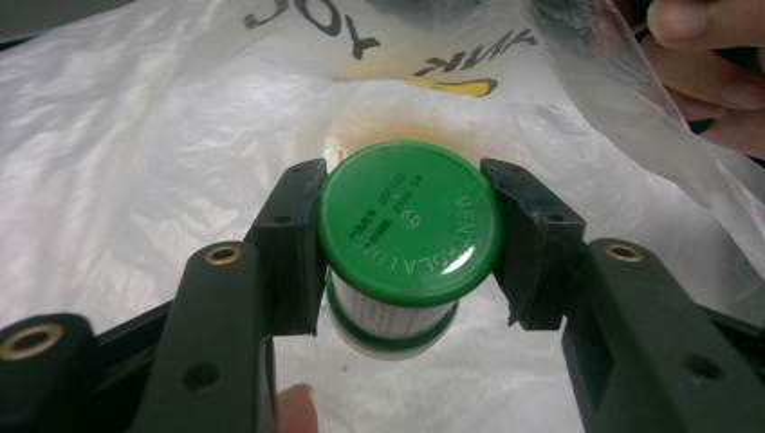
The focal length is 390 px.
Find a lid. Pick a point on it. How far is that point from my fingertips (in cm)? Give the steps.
Where the fingertips would meet: pixel (400, 199), depth ~ 10.8 cm
Lid: pixel (410, 228), depth ~ 7.3 cm
Forward = object depth - fingertip depth = 7.3 - 10.8 = -3.5 cm
Right of the fingertips ~ 0.0 cm
Down from the fingertips ~ 0.7 cm
Total distance = sqrt(forward**2 + right**2 + down**2) = sqrt((-3.5)**2 + 0.0**2 + 0.7**2) = 3.6 cm
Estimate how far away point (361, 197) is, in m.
0.076
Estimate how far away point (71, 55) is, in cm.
34.3
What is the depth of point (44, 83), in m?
0.315
